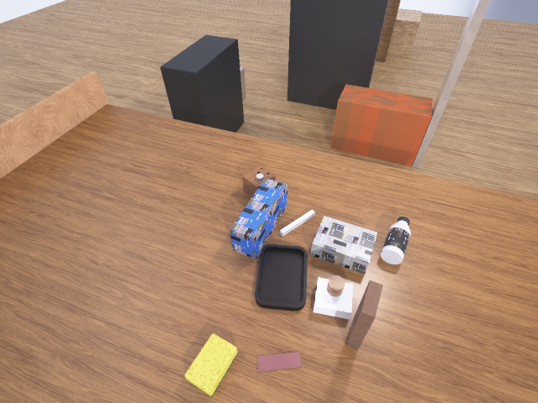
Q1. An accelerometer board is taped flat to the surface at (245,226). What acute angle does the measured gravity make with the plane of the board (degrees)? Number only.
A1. 90

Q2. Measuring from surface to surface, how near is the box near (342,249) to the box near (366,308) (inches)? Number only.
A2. 4

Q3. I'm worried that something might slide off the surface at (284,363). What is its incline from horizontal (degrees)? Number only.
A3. 0

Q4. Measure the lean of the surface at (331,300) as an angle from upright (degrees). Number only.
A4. 89

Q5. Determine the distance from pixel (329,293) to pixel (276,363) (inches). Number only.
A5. 7

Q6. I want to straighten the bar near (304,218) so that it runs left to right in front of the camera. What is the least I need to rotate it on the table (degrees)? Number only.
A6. 39

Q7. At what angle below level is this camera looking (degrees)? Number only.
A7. 46

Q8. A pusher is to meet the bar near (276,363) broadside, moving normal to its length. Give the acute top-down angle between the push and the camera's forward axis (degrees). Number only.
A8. 6

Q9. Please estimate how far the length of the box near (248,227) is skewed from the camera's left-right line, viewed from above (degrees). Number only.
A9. 65

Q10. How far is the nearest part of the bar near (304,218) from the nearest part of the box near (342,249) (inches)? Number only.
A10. 2

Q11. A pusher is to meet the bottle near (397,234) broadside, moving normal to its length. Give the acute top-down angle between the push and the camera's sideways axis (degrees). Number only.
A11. 29

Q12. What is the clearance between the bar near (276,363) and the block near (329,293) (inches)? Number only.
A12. 4

